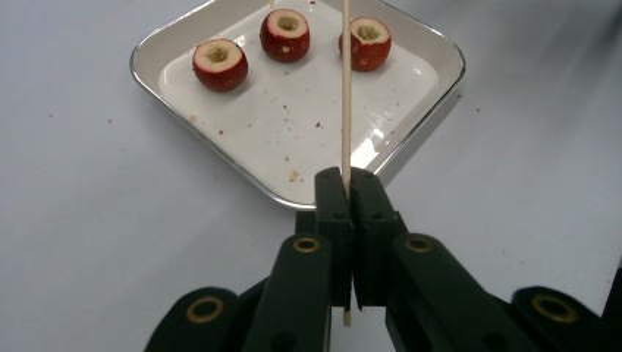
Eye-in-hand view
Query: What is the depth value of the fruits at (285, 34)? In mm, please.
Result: Maybe 181 mm.
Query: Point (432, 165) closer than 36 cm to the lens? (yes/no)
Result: yes
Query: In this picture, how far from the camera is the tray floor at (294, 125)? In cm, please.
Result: Its depth is about 17.5 cm.
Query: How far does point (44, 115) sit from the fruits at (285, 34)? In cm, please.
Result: Around 14.0 cm, point to point.
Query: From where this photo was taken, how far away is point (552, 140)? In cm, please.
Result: Depth: 18.4 cm.
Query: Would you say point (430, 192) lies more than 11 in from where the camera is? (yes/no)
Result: no
